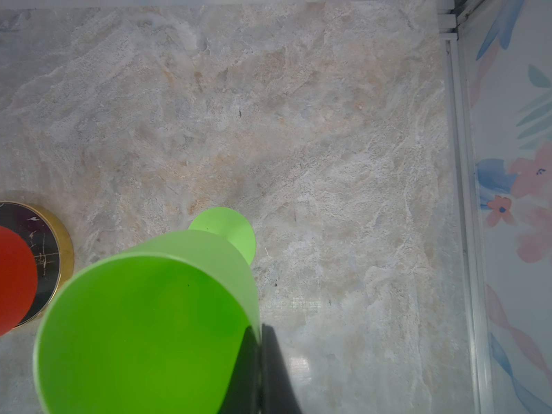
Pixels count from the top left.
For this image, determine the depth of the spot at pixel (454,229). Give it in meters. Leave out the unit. 0.354
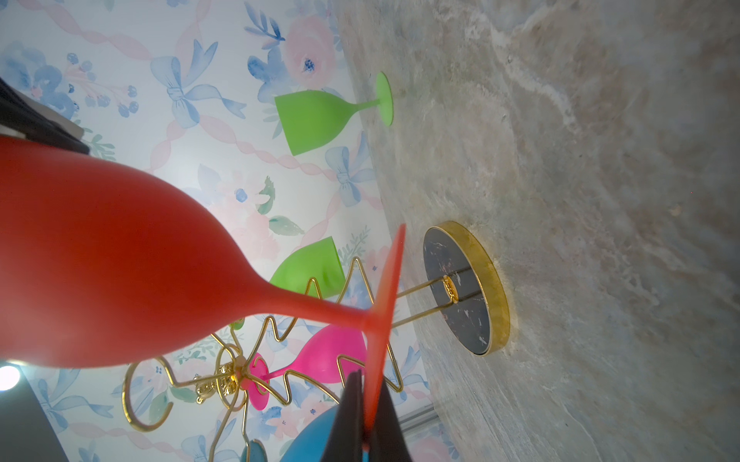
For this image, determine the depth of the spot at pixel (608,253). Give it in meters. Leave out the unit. 0.145
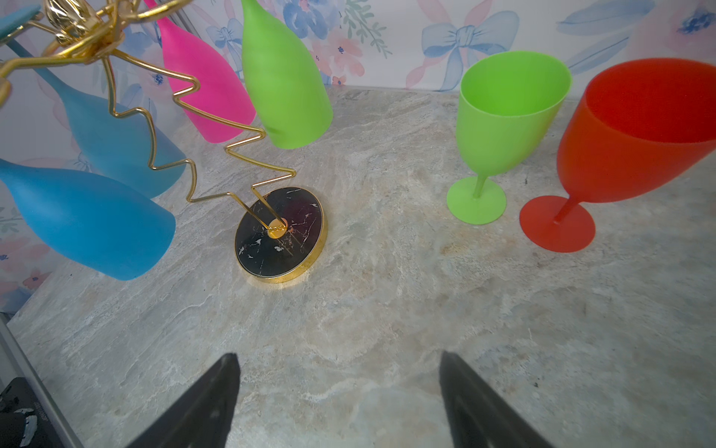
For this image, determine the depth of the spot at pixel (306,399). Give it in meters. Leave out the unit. 0.294
